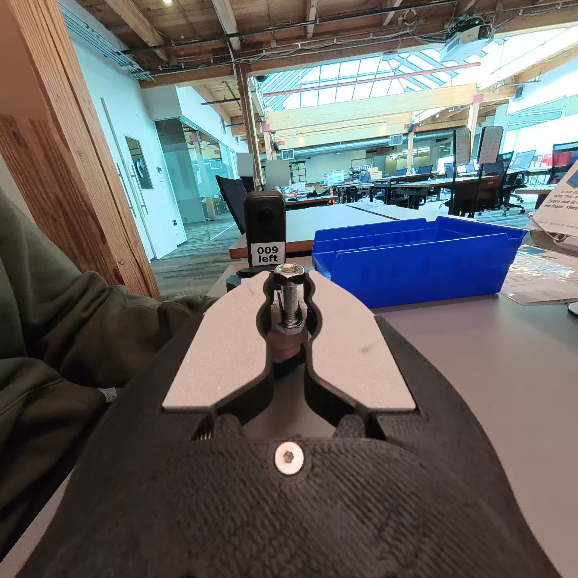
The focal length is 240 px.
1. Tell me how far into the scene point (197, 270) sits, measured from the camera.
Approximately 343.0 centimetres.
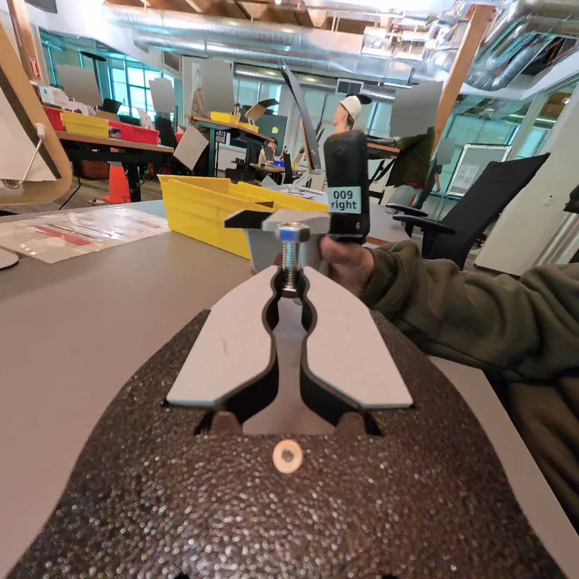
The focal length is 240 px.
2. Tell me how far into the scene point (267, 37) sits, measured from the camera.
Approximately 469.1 centimetres.
